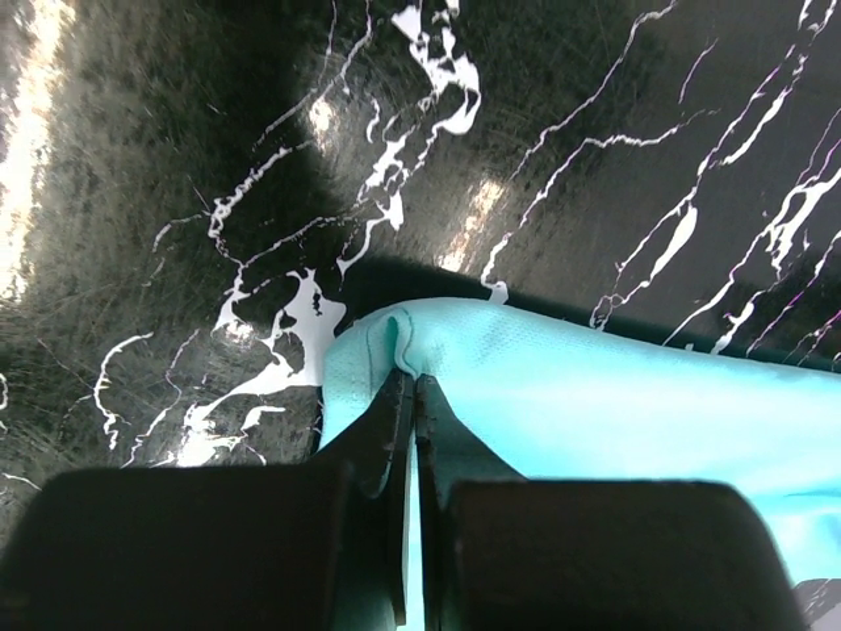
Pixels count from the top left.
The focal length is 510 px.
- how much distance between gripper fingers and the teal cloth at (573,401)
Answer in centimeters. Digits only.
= 7.9
